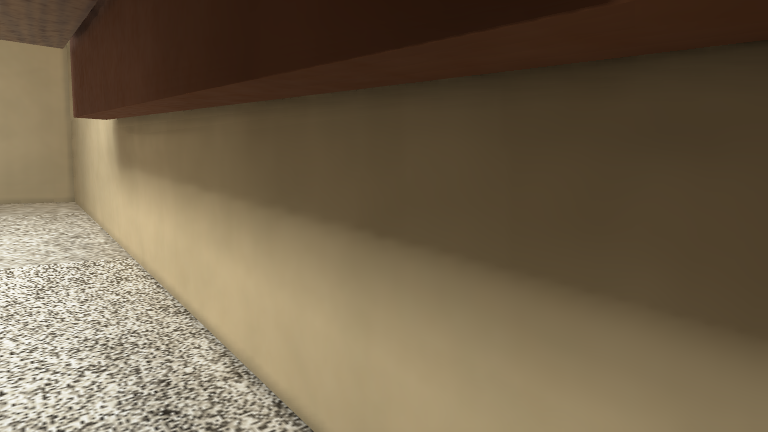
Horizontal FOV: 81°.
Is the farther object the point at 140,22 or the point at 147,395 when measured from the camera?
the point at 140,22

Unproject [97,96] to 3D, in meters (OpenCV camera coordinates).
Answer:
(-0.952, -0.397, 1.497)

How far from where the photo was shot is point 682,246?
35.7 centimetres

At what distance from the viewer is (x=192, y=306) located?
1355 millimetres

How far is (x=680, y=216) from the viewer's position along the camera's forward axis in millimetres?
357

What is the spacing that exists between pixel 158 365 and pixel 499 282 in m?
0.90

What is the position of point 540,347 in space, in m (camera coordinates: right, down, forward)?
(0.160, 0.134, 0.460)

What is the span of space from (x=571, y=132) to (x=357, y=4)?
0.23m

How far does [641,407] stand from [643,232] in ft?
0.50

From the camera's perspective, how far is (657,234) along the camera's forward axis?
1.216ft

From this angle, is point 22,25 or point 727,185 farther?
point 22,25

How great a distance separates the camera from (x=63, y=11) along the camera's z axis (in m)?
1.40

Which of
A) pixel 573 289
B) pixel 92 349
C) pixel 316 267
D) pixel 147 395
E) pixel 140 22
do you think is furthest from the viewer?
pixel 92 349

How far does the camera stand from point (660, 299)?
37.2 centimetres

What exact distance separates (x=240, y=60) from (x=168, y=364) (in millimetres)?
783

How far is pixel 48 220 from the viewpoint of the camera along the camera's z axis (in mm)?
2756

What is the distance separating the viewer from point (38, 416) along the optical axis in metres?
0.84

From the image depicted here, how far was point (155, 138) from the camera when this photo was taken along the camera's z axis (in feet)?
5.17

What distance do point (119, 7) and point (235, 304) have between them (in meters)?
0.82

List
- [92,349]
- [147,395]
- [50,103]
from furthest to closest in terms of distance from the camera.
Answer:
[50,103] → [92,349] → [147,395]

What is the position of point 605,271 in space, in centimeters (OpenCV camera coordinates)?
(19.9, 5.0, 40.5)

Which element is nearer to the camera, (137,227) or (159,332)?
(159,332)

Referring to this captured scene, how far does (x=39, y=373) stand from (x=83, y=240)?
1.51m
